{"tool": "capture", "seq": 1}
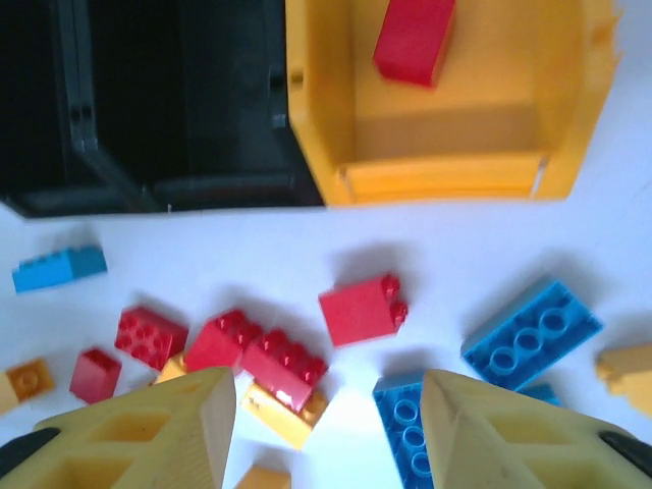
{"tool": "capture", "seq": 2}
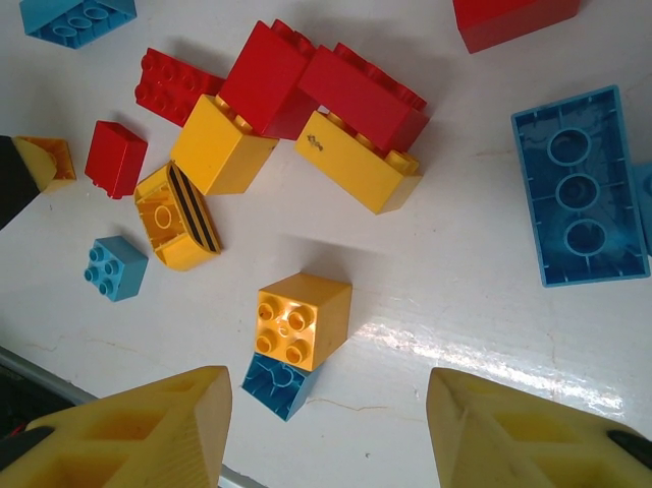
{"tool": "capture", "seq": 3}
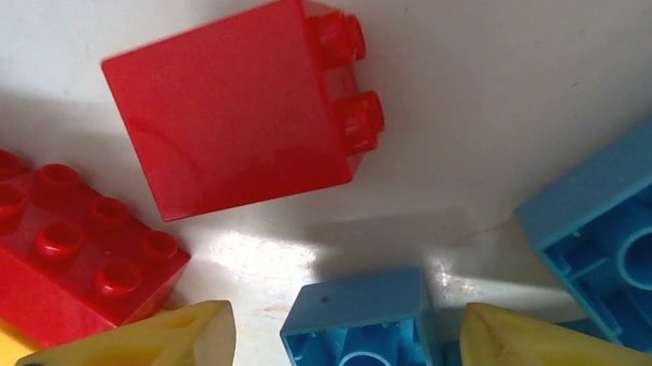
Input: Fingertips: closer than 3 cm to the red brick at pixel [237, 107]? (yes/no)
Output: no
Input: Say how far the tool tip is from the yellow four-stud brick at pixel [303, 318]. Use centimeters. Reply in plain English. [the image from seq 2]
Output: It's 7.8 cm.
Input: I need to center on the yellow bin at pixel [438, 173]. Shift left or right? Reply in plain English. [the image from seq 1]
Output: The yellow bin at pixel [438, 173]? right.
